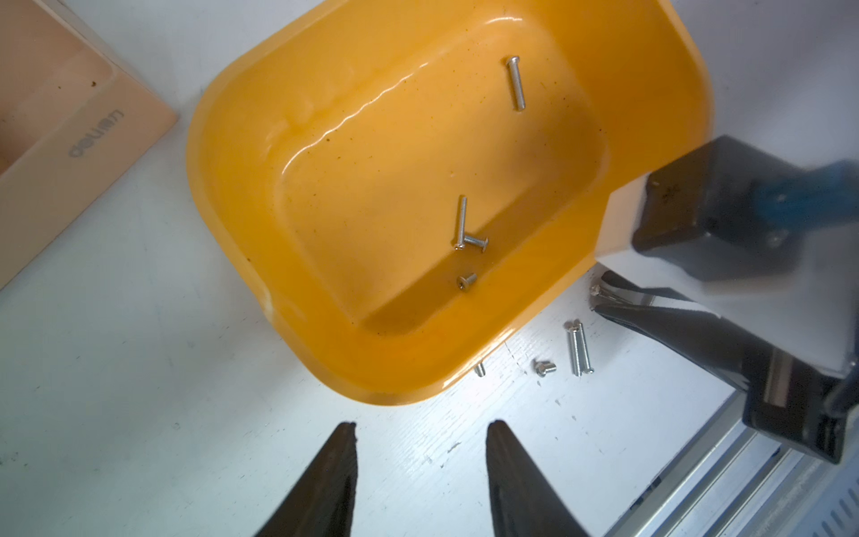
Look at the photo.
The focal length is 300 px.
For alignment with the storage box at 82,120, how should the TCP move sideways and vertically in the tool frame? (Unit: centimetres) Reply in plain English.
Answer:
That's 16.3 cm to the left and 8.1 cm up.
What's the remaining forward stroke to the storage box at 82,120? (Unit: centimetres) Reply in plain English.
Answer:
Estimated 9.4 cm.
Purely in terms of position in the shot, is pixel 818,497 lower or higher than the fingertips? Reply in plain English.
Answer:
Pixel 818,497 is lower in the shot.
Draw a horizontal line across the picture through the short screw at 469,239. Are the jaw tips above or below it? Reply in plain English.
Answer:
In the picture, the jaw tips are below the short screw at 469,239.
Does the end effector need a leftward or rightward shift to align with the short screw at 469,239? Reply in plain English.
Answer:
It's right for the short screw at 469,239.
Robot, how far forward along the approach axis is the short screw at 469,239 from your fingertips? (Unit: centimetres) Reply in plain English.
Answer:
Close to 12.3 cm.
